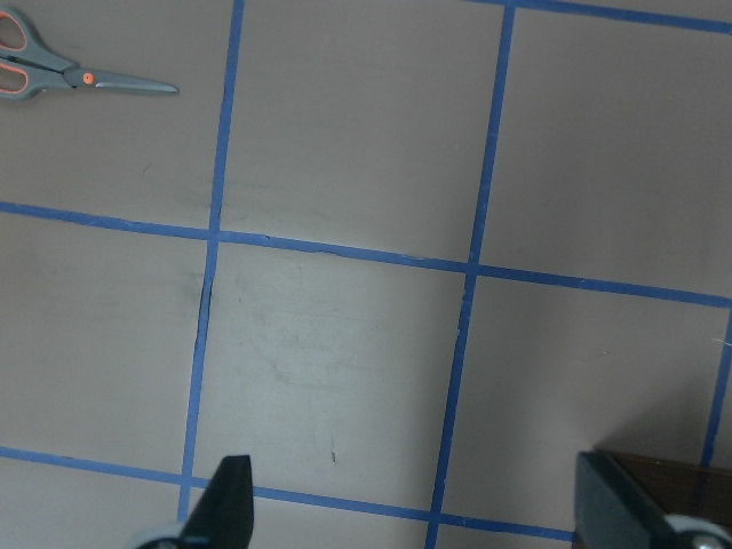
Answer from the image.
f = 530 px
| viewer distance to the spot at (25, 228) | 19.5 inches |
| the spot at (200, 150) depth (from camera) | 19.1 inches |
| camera-to-spot at (48, 85) distance | 18.8 inches |
| the spot at (434, 431) distance from viewpoint | 19.6 inches |
| the spot at (144, 325) depth value | 19.7 inches |
| camera range to the spot at (615, 54) | 18.3 inches |
| the spot at (416, 302) camera range | 19.2 inches |
| the spot at (48, 85) / the spot at (25, 228) distance | 5.3 inches |
